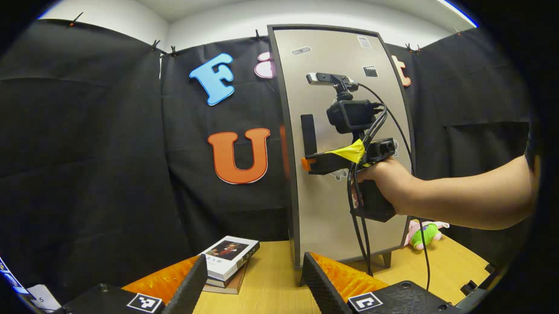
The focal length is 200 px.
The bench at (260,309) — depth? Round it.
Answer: ~0.40 meters
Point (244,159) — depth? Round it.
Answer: ~0.93 meters
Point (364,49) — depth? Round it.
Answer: ~0.47 meters
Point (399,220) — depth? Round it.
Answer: ~0.49 meters
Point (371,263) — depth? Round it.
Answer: ~0.58 meters
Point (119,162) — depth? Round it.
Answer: ~0.61 meters
